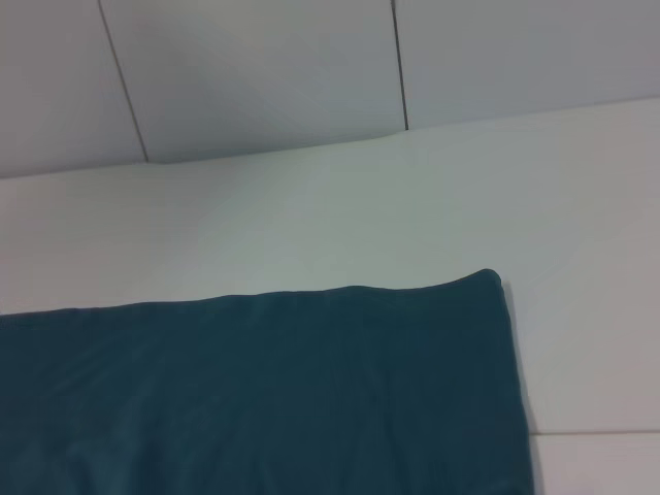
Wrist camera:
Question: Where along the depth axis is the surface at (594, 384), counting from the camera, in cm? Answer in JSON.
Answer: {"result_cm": 34.6}

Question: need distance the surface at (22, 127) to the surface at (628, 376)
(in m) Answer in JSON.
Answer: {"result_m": 0.919}

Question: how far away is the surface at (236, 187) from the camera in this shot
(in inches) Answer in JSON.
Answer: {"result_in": 30.4}

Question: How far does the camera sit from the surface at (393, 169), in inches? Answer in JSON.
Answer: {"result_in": 29.0}

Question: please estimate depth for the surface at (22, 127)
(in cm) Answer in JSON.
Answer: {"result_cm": 95.8}

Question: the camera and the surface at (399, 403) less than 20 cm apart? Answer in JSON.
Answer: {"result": false}

